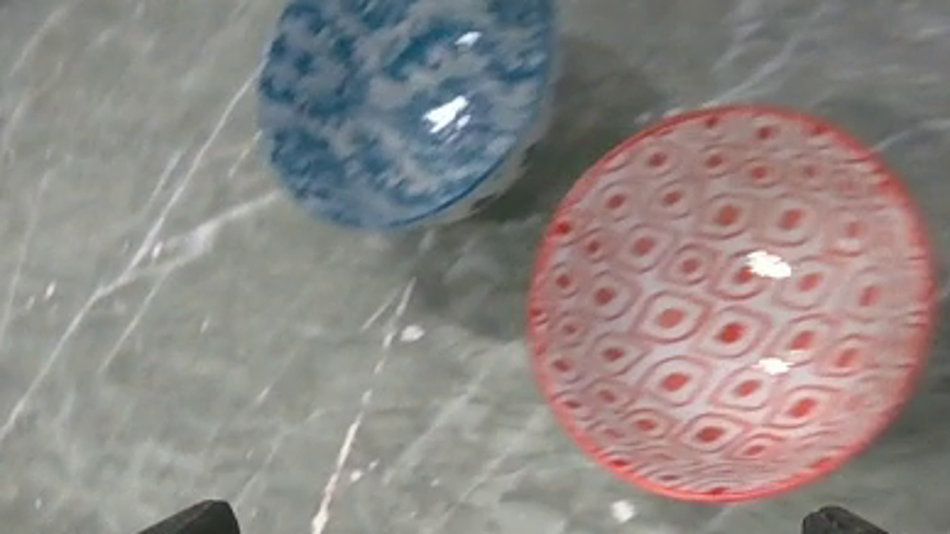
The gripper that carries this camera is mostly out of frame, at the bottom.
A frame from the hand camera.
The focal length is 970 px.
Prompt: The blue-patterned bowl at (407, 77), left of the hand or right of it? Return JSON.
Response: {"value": "left"}

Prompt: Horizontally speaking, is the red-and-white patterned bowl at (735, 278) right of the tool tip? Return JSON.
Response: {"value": true}

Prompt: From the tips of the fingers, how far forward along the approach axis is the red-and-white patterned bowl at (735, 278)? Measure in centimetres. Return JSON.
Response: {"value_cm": 15.8}

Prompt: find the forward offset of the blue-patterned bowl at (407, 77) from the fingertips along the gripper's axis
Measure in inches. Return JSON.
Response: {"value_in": 10.3}

